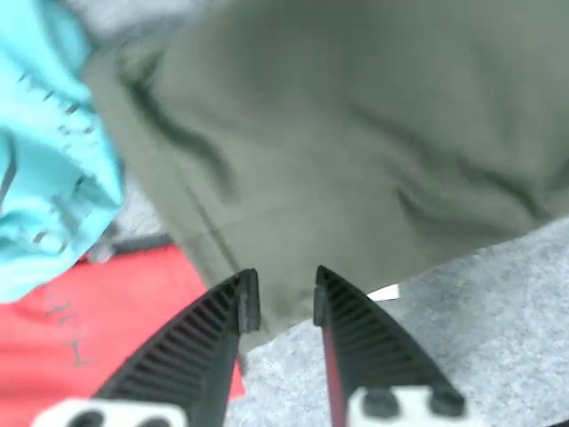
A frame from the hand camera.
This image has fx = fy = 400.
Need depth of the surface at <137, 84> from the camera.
Approximately 17 cm
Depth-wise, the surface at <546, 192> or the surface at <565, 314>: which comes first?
The surface at <546, 192>
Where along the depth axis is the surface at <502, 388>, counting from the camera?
Approximately 26 cm
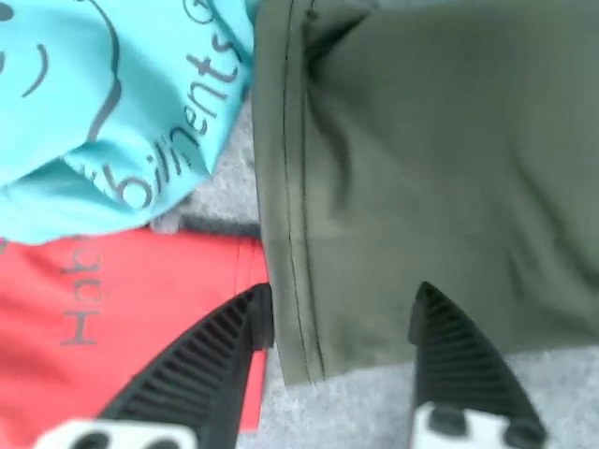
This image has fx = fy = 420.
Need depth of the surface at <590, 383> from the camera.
Approximately 23 cm
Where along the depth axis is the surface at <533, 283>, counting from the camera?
Approximately 20 cm
